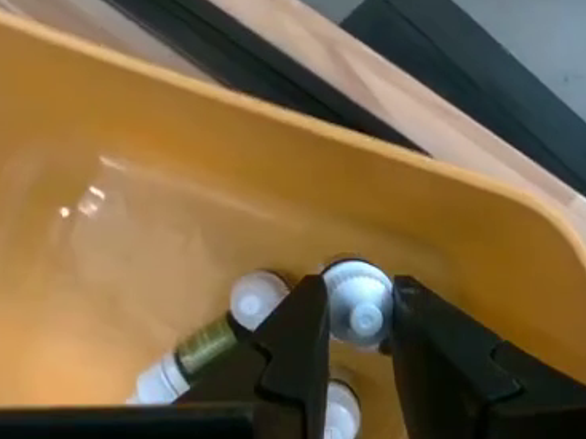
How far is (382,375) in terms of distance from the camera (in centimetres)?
18.2

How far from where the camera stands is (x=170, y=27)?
192mm

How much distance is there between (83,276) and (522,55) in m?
1.05

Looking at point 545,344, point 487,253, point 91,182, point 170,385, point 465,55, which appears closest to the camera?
point 545,344

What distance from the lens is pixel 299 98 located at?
0.18 metres

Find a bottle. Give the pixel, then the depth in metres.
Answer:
[355, 304], 0.102 metres

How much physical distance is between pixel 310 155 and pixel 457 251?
0.07m

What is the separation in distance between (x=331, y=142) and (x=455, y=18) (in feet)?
1.66

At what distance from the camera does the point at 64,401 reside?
193mm

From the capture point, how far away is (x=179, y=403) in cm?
5.9

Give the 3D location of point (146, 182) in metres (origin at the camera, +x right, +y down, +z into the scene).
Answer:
(-0.055, -0.014, 0.194)

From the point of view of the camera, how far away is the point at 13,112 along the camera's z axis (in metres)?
0.18

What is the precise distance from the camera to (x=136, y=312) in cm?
19.3

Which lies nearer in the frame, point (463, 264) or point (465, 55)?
point (463, 264)

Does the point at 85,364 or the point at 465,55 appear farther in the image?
the point at 465,55

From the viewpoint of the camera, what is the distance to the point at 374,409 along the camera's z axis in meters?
0.18

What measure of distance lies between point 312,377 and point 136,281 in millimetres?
138

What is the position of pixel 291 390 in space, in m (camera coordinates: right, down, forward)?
(0.000, 0.020, 0.062)
